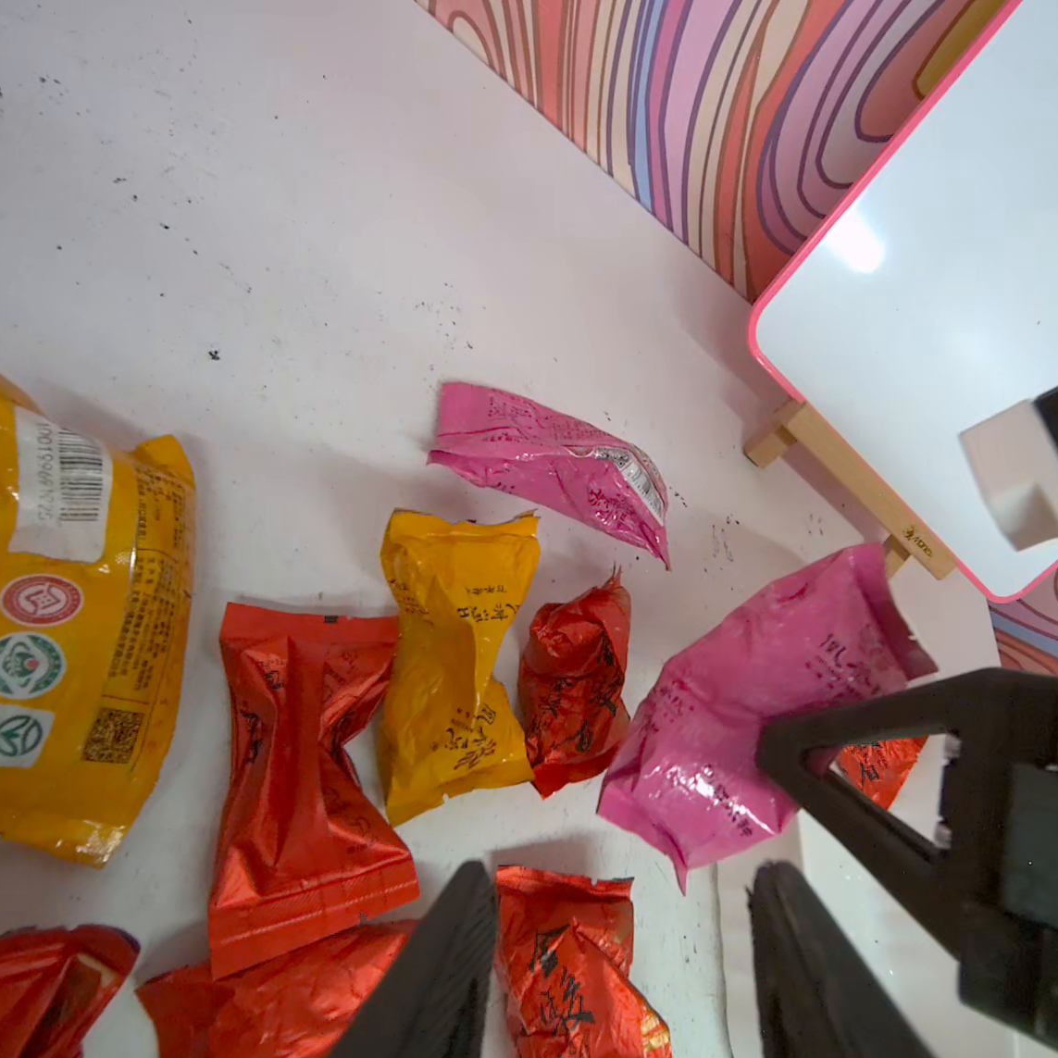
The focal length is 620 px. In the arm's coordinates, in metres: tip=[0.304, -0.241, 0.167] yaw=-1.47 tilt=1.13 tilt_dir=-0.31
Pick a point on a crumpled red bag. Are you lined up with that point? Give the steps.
Crumpled red bag: pixel (575, 992)
Spot straight below the gripper: (335, 908)
Error right in the image ≈ 0.079 m
Error up in the image ≈ -0.023 m
Image right, in the arm's axes = (cos(yaw), sin(yaw)) = (cos(-1.47), sin(-1.47)) = (0.101, -0.995)
Image up, in the arm's axes = (-sin(yaw), cos(yaw)) = (0.995, 0.101)
Move = error right × image right + error up × image up = 0.079 × (0.101, -0.995) + (-0.023) × (0.995, 0.101) = (-0.015, -0.081) m
New position = tip + move = (0.304, -0.241) + (-0.015, -0.081) = (0.289, -0.322) m
Distance to move = √((-0.015)² + (-0.081)²) = 0.082 m
Lined up (within 0.02 m)? 0.082 ≥ 0.02, so no
